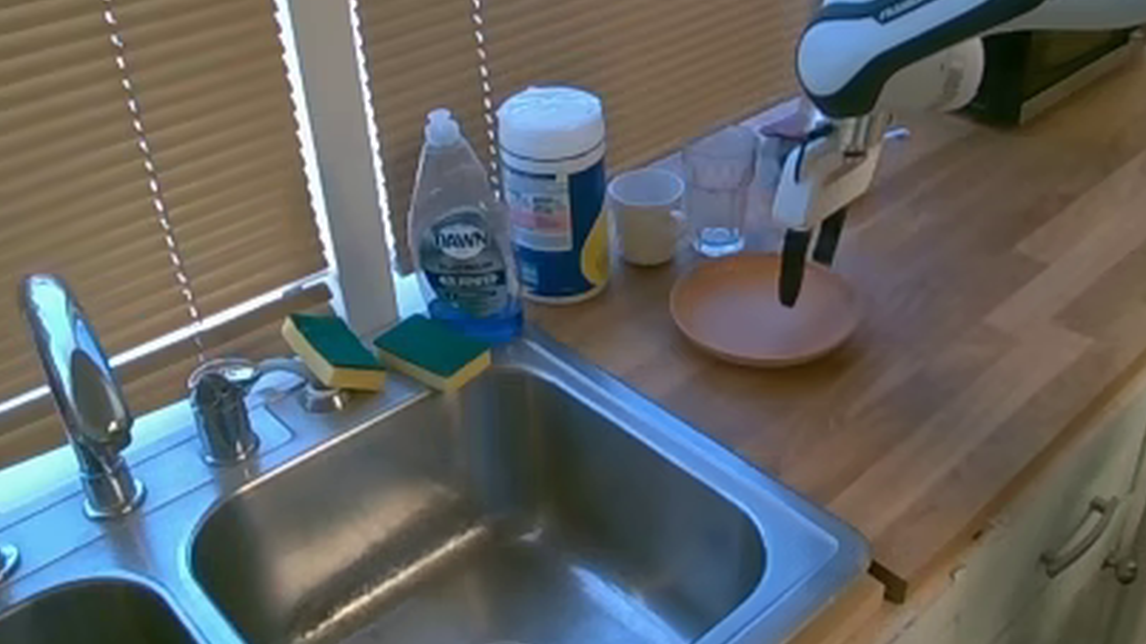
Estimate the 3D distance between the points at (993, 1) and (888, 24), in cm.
9.5
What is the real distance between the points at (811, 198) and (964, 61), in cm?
18.7
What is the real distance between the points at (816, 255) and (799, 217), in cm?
16.6
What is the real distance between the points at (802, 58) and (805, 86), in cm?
2.5
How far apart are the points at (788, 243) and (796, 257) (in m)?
0.017
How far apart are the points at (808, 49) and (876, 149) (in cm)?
26.5
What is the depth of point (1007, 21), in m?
0.871
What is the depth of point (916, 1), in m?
0.910
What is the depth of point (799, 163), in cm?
107.2
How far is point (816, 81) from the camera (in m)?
0.983
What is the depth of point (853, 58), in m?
0.955
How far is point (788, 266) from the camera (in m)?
1.157
